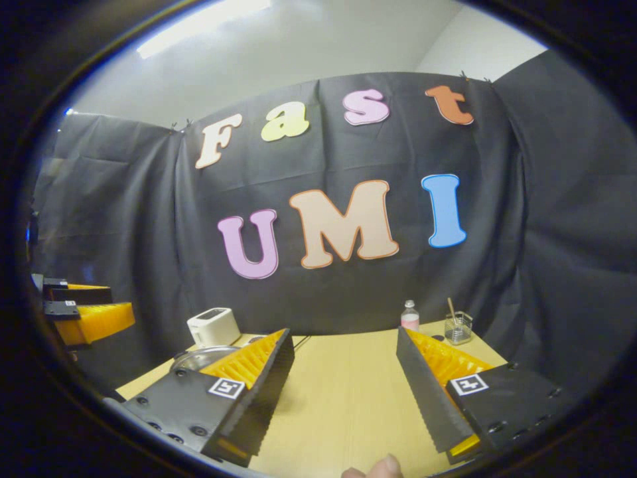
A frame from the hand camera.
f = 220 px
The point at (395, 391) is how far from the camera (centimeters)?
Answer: 36.8
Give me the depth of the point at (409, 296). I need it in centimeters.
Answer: 72.4
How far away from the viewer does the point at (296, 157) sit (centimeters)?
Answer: 80.6
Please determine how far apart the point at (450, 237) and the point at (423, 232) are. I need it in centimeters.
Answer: 11.3
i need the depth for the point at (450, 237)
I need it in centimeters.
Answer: 68.3
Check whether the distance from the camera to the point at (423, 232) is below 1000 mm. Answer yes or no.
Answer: yes
